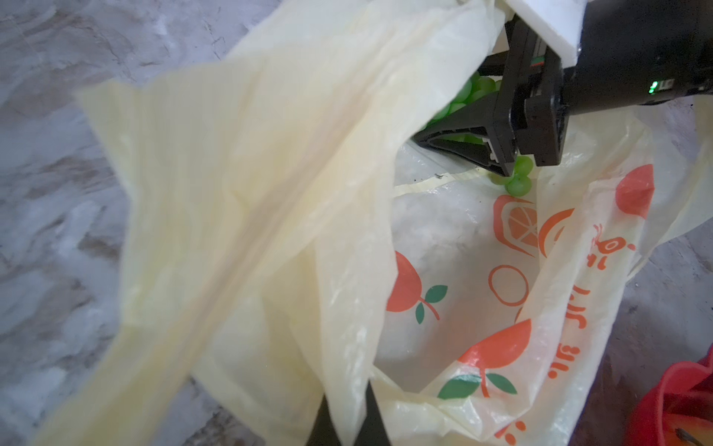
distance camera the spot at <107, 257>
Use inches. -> ~5.1 in
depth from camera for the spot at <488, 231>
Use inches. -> ~7.8 in
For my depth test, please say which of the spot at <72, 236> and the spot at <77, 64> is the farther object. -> the spot at <77, 64>
